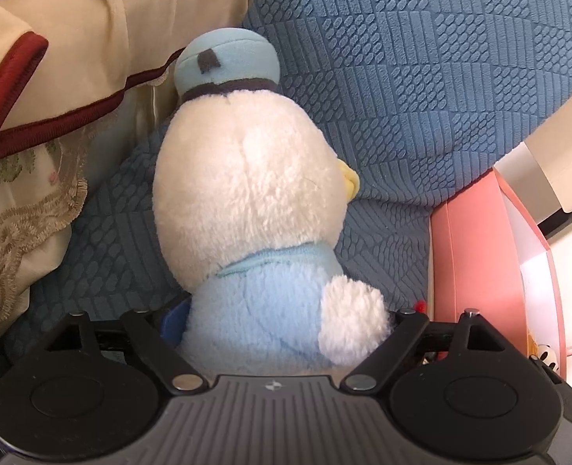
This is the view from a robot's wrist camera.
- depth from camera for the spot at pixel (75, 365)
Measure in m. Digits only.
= 0.058
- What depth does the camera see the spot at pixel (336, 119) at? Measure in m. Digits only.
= 0.333
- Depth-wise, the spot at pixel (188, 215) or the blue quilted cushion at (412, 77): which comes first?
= spot at pixel (188, 215)
